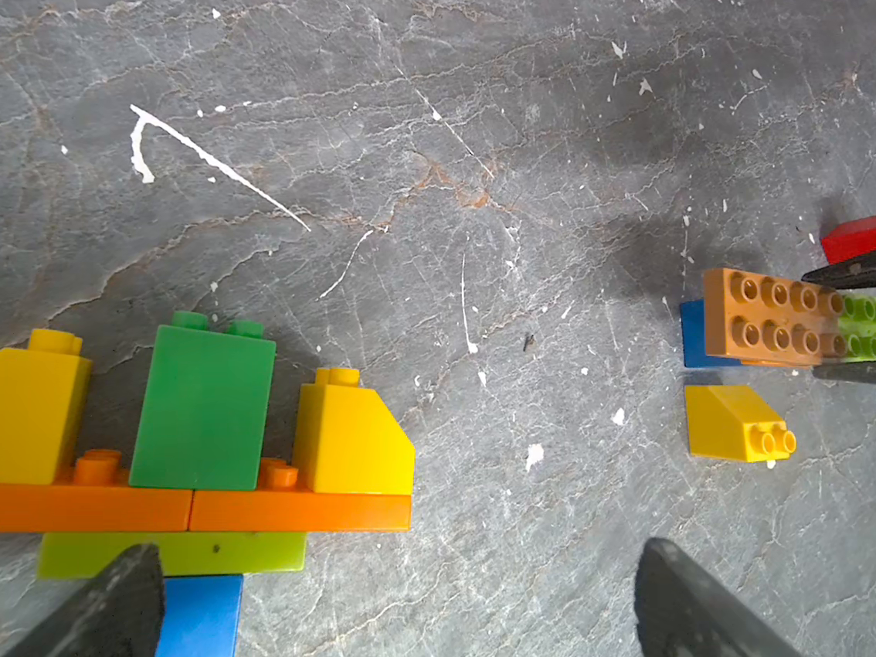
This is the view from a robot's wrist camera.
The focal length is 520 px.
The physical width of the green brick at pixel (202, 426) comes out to 31 millimetres.
